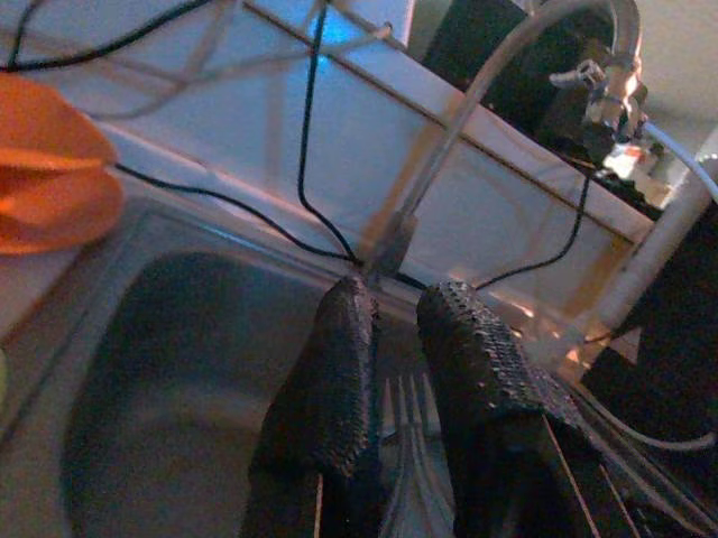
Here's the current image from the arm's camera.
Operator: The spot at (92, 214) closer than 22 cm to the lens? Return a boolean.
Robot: false
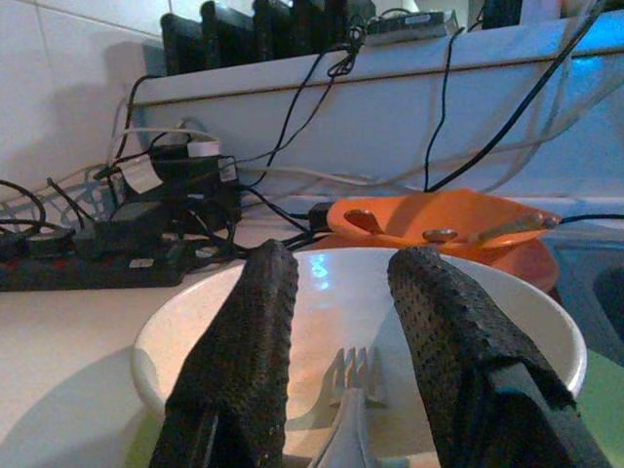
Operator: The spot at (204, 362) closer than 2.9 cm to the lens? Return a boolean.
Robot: false
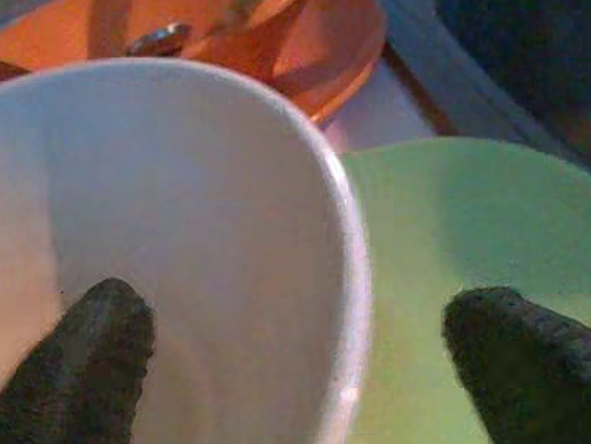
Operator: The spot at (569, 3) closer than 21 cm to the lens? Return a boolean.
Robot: false
